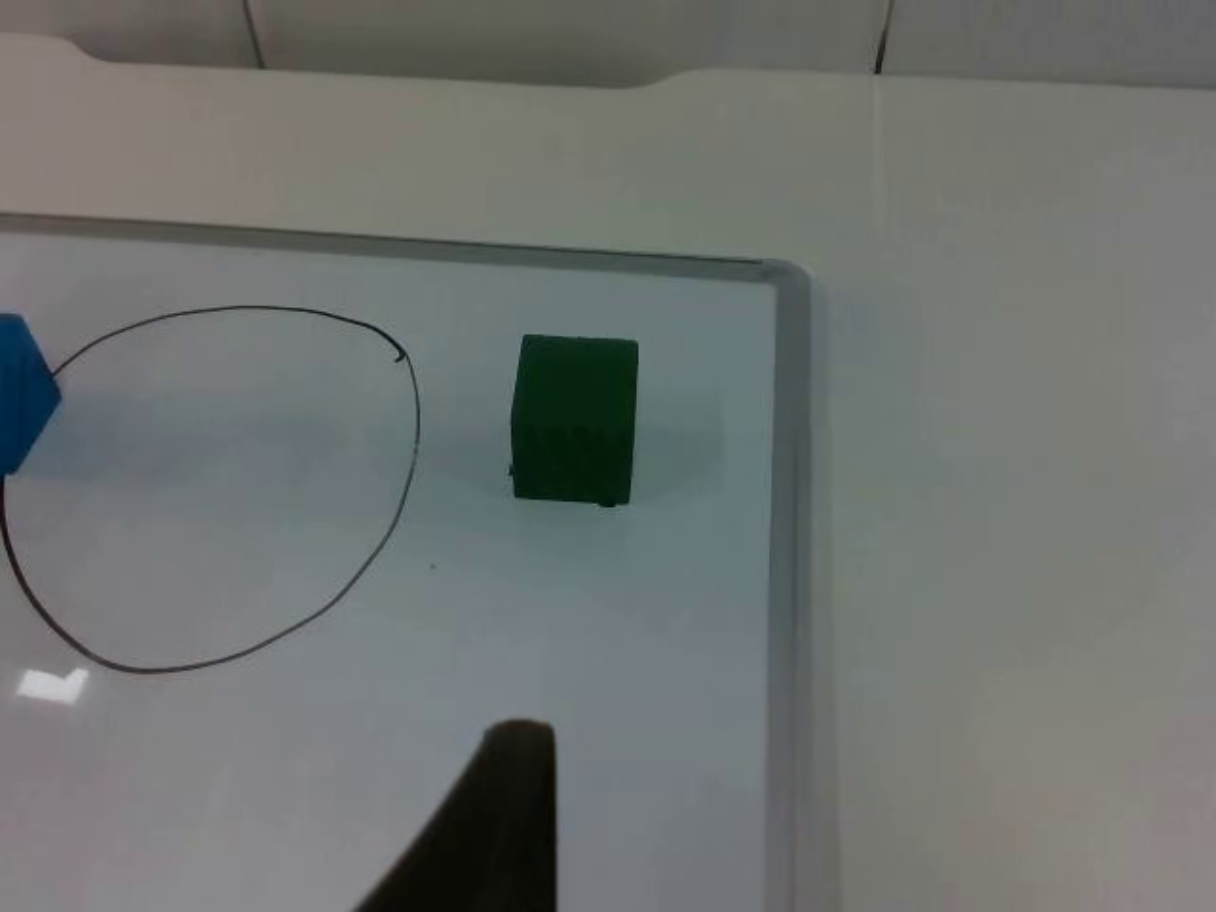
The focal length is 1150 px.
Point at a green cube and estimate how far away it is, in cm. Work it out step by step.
Pixel: (574, 417)
Endpoints: (568, 500), (578, 337)
Apparent size = sqrt((578 - 568)^2 + (500 - 337)^2) = 163 px
Actual size: about 6.8 cm
Depth = focal length * actual size / apparent size = 1150 * 6.8 / 163 = 48.0 cm
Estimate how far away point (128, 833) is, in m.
0.391
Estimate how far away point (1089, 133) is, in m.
0.679
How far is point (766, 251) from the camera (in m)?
0.606
